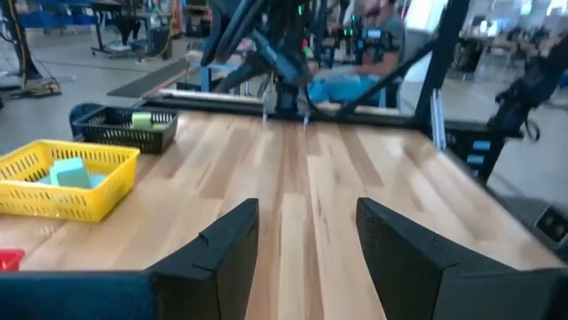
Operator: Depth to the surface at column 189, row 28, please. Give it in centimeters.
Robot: Around 590.4 cm
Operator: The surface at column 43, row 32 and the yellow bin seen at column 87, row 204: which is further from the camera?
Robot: The surface at column 43, row 32
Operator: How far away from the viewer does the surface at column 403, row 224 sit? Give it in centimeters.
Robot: Around 8.1 cm
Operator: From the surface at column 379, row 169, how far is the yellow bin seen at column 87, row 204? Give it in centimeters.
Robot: Around 47.3 cm
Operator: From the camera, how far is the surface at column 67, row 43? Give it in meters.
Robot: Around 5.314 m
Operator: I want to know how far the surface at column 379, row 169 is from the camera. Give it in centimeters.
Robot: Around 55.8 cm
